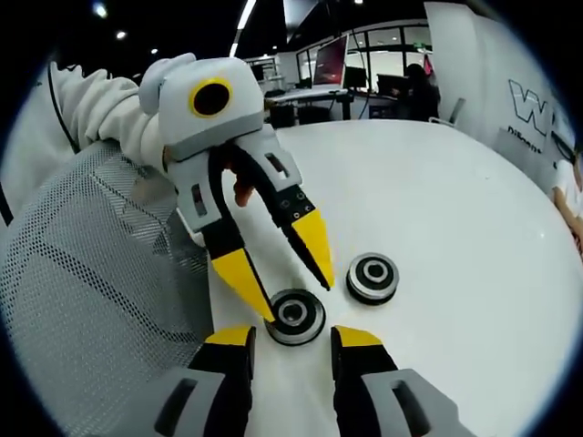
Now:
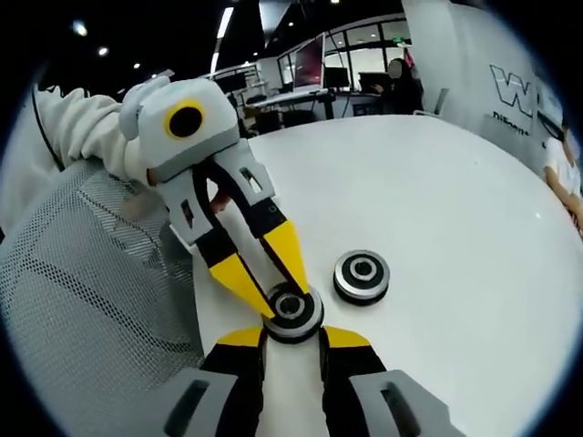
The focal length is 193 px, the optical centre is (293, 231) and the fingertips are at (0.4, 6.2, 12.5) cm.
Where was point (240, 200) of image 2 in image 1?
[264, 186]
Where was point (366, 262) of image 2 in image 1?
[379, 265]
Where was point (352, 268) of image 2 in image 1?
[365, 269]
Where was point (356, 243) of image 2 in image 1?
[369, 246]
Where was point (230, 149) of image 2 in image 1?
[253, 134]
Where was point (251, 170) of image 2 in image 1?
[278, 156]
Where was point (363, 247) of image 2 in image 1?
[376, 250]
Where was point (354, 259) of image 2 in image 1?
[368, 261]
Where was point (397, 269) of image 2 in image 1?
[407, 272]
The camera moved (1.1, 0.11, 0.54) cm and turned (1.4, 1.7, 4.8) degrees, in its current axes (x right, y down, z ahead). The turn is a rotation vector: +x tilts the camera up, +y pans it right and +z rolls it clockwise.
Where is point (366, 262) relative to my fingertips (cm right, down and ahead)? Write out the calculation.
Same point in image 1: (379, 265)
Lens distortion: small
Without the rotation = (379, 265) rotated by (-1.4, -1.7, -4.8) degrees = (375, 262)
Disparity in x = 375 - 366 = 9 px, too small to triangulate
Estimated depth ≈ 13.4 cm
Right of the camera ≈ 5.4 cm
Down from the camera ≈ 2.3 cm
Offset = (right, down, depth) - fingertips = (5.4, 2.3, 13.4) - (0.4, 6.2, 12.5) = (5.0, -3.9, 0.9) cm
Between the fingers? no
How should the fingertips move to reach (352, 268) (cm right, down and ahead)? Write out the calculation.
Same point in image 1: (365, 269)
Lens distortion: too large to triangulate
Estimated depth ≈ 13.2 cm
Right of the camera ≈ 4.2 cm
Down from the camera ≈ 2.6 cm
Offset = (right, down, depth) - fingertips = (4.2, 2.6, 13.2) - (0.4, 6.2, 12.5) = (3.8, -3.6, 0.7) cm
Between the fingers? no
